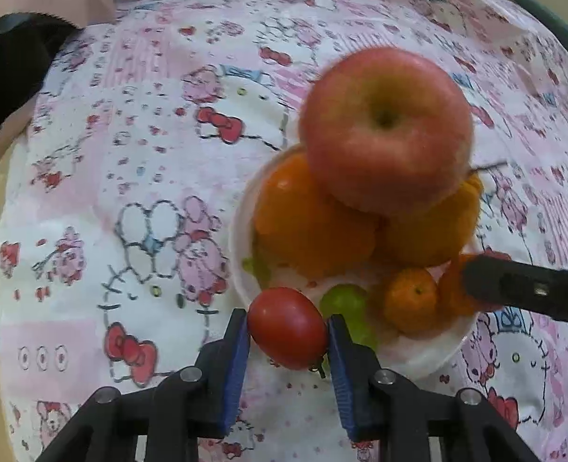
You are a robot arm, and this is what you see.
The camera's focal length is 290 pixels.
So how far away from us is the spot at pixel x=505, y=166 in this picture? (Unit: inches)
10.8
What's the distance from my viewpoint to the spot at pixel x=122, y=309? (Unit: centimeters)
17.1
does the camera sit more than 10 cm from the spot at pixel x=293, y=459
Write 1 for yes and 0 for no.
1
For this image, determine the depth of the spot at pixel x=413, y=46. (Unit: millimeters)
370
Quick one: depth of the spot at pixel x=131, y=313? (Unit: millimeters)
172
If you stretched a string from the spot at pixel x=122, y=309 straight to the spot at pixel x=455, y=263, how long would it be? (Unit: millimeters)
227
